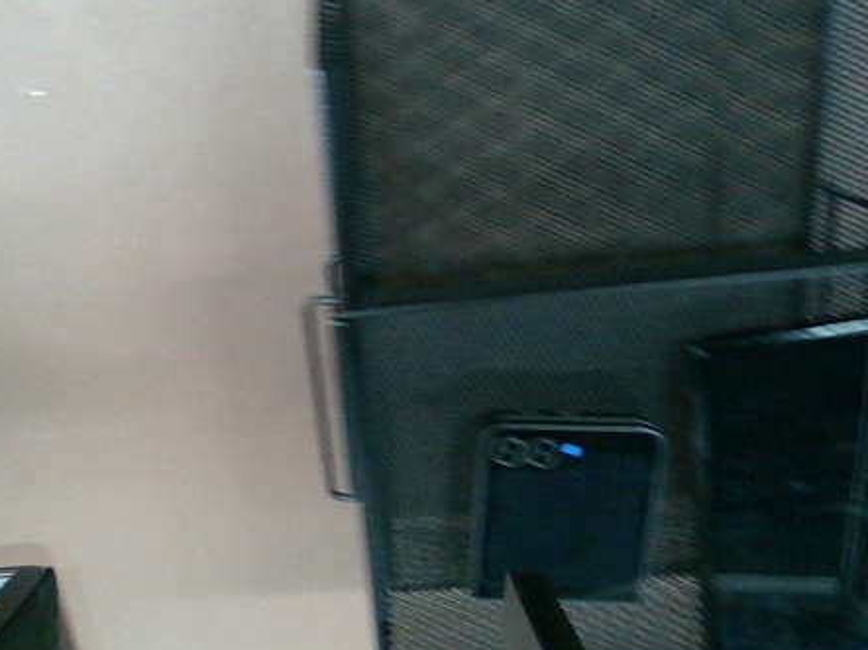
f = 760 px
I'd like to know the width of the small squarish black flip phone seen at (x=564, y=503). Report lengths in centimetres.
Approximately 7.1 centimetres
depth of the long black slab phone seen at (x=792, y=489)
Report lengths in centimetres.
Approximately 30.1 centimetres
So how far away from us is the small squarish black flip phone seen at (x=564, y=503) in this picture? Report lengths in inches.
Approximately 12.1 inches
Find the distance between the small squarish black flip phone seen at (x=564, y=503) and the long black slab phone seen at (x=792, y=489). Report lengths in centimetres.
Approximately 9.0 centimetres
